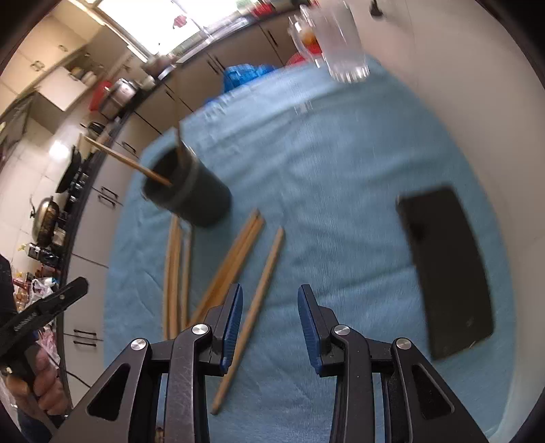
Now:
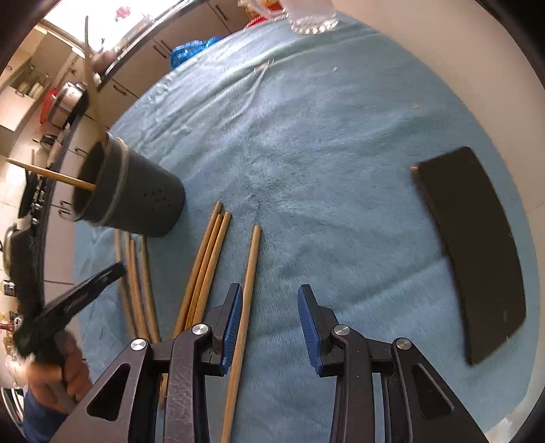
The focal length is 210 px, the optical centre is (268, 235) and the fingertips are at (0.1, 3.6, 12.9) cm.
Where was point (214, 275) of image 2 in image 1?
[244, 261]
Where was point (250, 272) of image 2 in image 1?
[270, 261]
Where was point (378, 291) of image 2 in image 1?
[359, 285]
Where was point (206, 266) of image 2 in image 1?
[238, 254]
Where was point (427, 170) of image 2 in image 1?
[409, 201]
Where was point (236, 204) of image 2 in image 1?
[269, 213]
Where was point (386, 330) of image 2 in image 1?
[361, 315]
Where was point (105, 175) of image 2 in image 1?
[179, 174]
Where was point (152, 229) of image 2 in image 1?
[201, 220]
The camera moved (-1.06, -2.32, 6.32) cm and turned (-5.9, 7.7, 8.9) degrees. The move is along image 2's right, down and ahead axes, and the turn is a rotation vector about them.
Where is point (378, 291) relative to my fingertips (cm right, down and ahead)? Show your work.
Same point in image 1: (359, 285)
Lens distortion: large, but it mostly cancels out here
Corrected for the turn = (359, 285) rotated by (5.9, -7.7, -8.9) degrees = (331, 249)
Parallax in x = 331 − 378 = -47 px
Pixels from centre = 331 − 268 = 63 px
Depth = (focal length × move right − pixels from centre × move ahead) ÷ parallax = (210 × (-1.06) − 63 × 6.32) ÷ (-47) = (-222.6 − 398.16) ÷ (-47) = -620.76 ÷ (-47) = 13.2 cm
Right of the camera ≈ 7.9 cm
Down from the camera ≈ 4.1 cm
Offset = (right, down, depth) − fingertips = (7.9, 4.1, 13.2) − (0.1, 3.6, 12.9) = (7.8, 0.5, 0.3) cm
If I closed now, would that point be between the fingertips? no
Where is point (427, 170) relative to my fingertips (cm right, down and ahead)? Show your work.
Same point in image 1: (409, 201)
Lens distortion: too large to triangulate
Depth by eye ≈ 11.6 cm
Right of the camera ≈ 11.7 cm
Down from the camera ≈ -4.8 cm
Offset = (right, down, depth) − fingertips = (11.7, -4.8, 11.6) − (0.1, 3.6, 12.9) = (11.6, -8.4, -1.3) cm
If I closed now, would that point be between the fingertips? no
